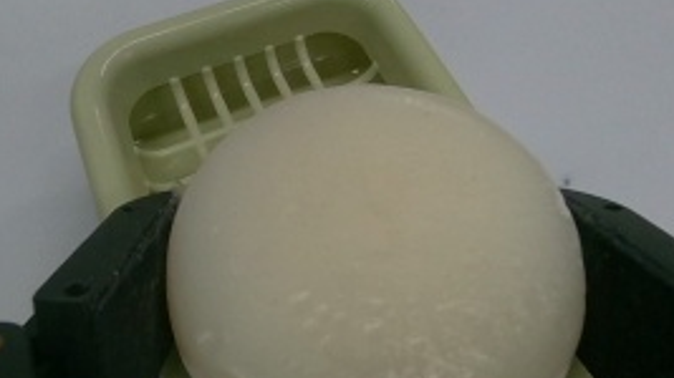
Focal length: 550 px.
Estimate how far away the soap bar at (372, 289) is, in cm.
7.9
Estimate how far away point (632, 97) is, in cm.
16.6
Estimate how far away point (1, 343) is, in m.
0.07
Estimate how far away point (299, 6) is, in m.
0.14
